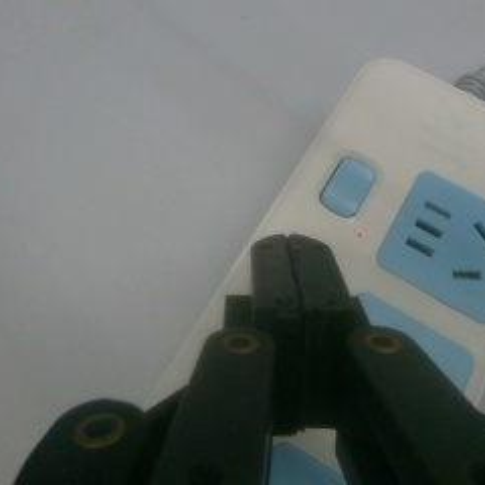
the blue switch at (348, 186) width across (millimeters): 11
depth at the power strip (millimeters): 127
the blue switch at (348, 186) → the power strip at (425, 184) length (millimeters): 22
